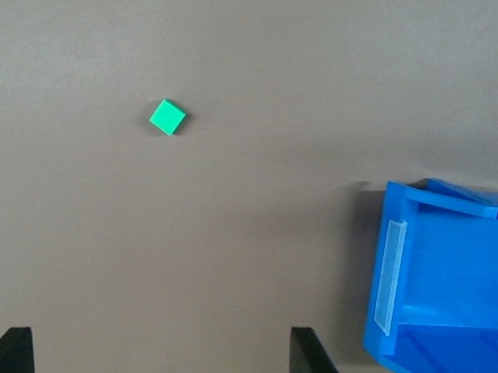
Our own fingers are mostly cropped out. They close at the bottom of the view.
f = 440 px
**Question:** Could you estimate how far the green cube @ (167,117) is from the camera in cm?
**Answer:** 55.6 cm

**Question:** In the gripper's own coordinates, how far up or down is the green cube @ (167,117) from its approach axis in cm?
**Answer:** 12.0 cm up

